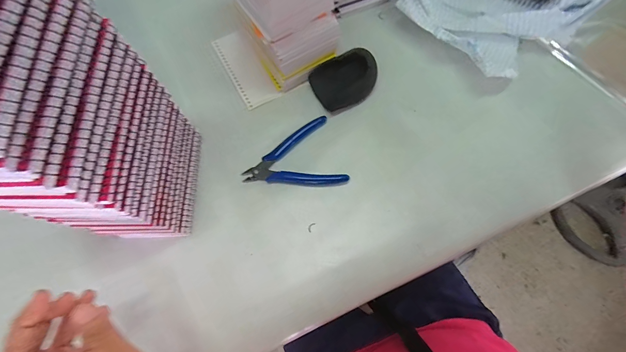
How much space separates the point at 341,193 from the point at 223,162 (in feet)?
0.487

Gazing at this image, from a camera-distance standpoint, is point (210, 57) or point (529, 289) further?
point (529, 289)

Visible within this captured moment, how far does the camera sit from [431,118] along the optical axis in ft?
1.257

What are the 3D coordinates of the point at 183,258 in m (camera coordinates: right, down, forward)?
(-0.147, 0.094, 0.341)

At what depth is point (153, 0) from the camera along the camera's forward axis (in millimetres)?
450

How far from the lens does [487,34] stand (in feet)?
1.283

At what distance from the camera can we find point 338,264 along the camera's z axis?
335 millimetres

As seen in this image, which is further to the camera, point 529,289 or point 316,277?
point 529,289

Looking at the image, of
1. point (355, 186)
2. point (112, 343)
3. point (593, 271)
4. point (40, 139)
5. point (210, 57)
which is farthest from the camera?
point (593, 271)

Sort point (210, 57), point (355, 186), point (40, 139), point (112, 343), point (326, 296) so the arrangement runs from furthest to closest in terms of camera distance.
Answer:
point (210, 57), point (355, 186), point (326, 296), point (112, 343), point (40, 139)

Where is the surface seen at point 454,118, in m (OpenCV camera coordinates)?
(0.178, -0.073, 0.379)

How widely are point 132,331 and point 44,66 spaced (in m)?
0.269

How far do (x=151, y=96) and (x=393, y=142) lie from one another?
272 millimetres

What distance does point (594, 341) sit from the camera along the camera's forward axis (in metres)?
0.942

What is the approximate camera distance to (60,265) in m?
0.347

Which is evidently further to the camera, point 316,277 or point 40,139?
point 316,277

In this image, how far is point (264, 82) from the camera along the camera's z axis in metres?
0.406

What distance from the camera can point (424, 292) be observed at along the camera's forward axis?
0.457 metres

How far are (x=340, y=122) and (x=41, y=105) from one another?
0.942ft

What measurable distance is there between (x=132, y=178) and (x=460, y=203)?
13.44 inches

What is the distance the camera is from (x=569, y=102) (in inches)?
14.51

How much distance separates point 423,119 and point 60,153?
36.2cm

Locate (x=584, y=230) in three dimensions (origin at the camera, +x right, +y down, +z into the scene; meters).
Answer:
(0.940, 0.188, 1.039)
